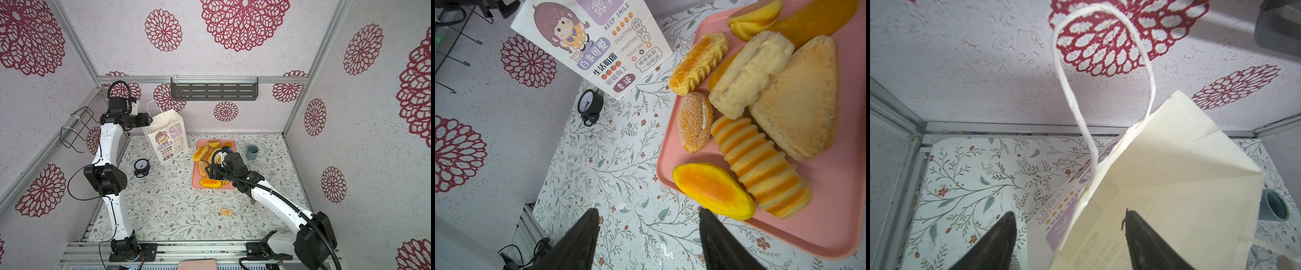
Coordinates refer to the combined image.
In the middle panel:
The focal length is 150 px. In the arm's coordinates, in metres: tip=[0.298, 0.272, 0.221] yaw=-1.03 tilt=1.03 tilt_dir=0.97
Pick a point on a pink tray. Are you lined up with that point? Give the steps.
Pink tray: at (819, 229)
Going straight down, the gripper lands at: (717, 208)
Error right in the picture ≈ 0.115 m
Error up in the picture ≈ -0.021 m
Picture right, in the arm's axes = (cos(yaw), sin(yaw)) = (cos(-1.03), sin(-1.03)) = (0.515, -0.857)
Picture up, in the arm's axes = (-sin(yaw), cos(yaw)) = (0.857, 0.515)
Move = error right × picture right + error up × picture up = 0.115 × (0.515, -0.857) + (-0.021) × (0.857, 0.515) = (0.041, -0.109) m
Target = tip + move = (0.298, 0.272) + (0.041, -0.109) = (0.339, 0.163) m
Length of the move = √(0.041² + (-0.109)²) = 0.116 m
Lined up (within 0.02 m)? 0.116 ≥ 0.02, so no
